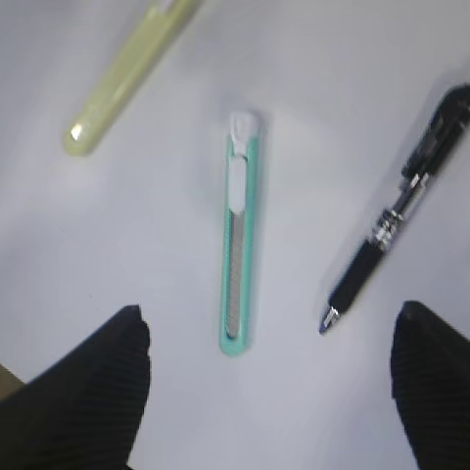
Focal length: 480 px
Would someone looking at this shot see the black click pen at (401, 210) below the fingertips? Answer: no
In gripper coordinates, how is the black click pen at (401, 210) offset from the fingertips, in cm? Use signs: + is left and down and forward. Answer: -6.9, 2.2, 11.4
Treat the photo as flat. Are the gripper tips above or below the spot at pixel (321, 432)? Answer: above
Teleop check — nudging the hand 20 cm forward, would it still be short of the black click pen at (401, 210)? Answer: no
